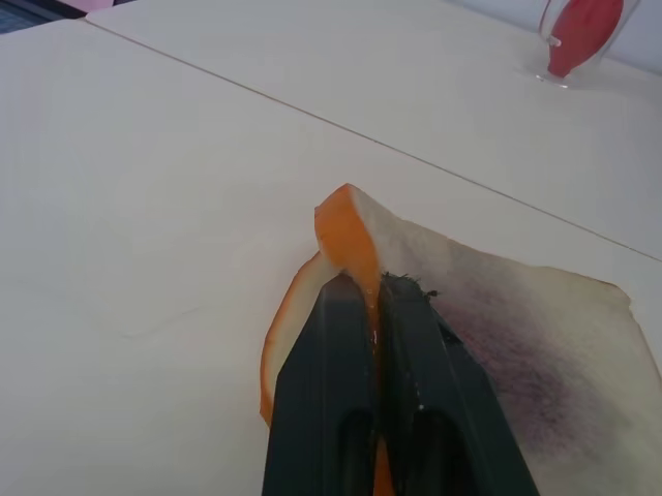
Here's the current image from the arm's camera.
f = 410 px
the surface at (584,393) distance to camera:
0.11 meters
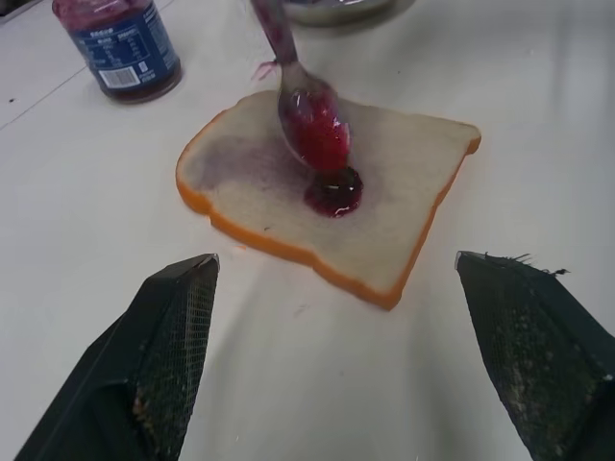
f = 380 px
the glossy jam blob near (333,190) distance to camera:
0.17 meters
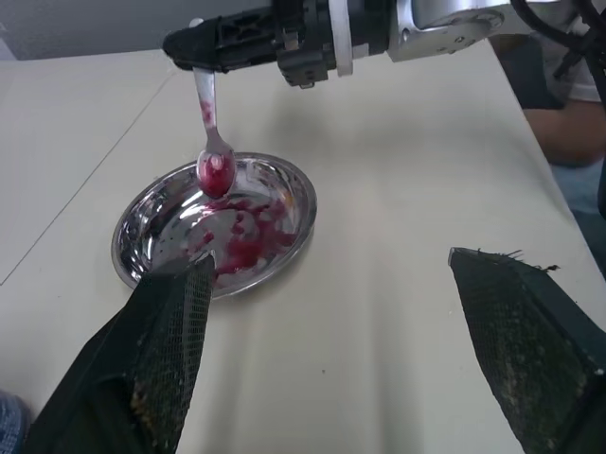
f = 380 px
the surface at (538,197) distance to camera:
0.26 meters
